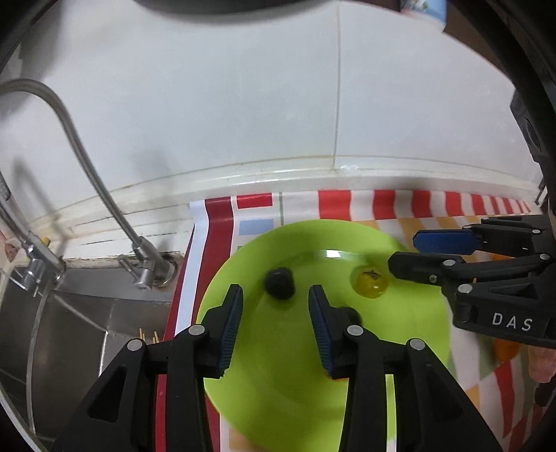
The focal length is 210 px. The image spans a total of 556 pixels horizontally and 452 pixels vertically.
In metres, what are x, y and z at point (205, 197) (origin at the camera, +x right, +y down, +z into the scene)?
(-0.085, -0.047, 0.246)

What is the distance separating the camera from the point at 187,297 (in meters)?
0.197

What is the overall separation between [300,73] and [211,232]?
0.663ft

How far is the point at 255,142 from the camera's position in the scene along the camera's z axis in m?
0.215

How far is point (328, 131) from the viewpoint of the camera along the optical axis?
208mm

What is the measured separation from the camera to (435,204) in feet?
0.808

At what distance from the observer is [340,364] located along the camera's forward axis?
6.6cm

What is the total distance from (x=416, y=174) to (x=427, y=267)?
0.657 ft

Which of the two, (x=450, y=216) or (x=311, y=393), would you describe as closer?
(x=311, y=393)

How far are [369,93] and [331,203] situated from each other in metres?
0.138

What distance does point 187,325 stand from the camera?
0.175 m

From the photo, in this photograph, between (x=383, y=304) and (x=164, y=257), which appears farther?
(x=164, y=257)

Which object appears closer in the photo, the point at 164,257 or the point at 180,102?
the point at 180,102

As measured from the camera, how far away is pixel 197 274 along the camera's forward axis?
0.214 metres

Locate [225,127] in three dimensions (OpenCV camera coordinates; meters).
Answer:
(-0.053, -0.114, 0.199)

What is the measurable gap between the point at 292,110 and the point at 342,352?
20.9 cm

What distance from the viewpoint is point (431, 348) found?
125mm
